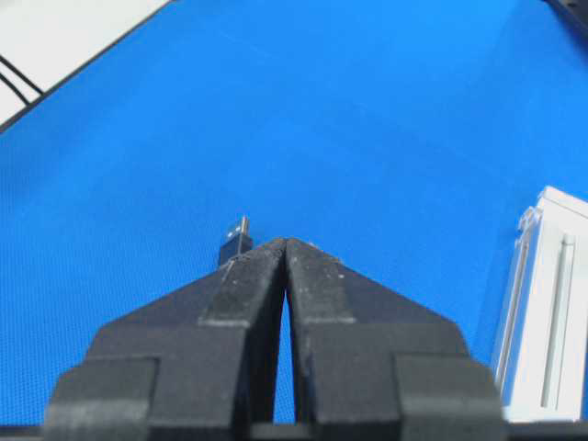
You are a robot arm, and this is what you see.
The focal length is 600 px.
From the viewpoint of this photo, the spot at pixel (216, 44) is 38 cm away.
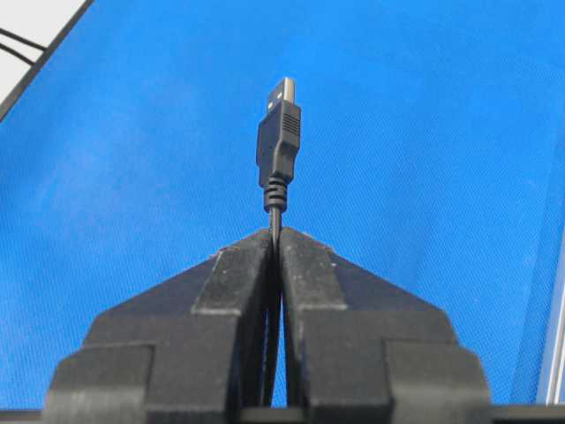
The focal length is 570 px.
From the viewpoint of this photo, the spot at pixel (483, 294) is 24 cm away.
